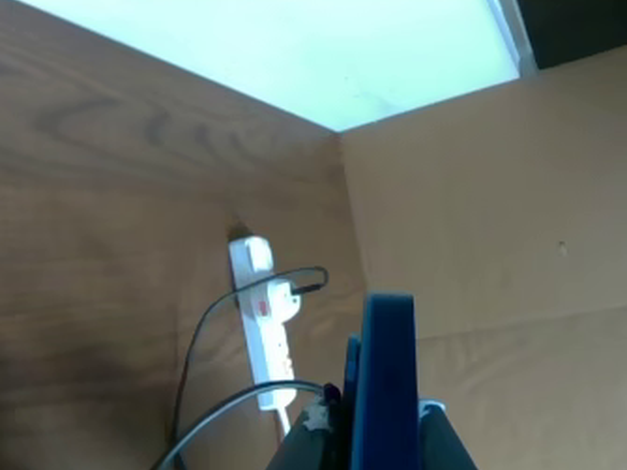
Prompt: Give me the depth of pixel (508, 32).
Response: ~31.7 inches

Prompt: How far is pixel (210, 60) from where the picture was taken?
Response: ~28.4 inches

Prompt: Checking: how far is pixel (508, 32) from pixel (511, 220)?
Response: ~12.6 inches

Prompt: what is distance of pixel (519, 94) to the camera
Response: ~38.8 inches

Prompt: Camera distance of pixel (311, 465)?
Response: ~2.9 inches

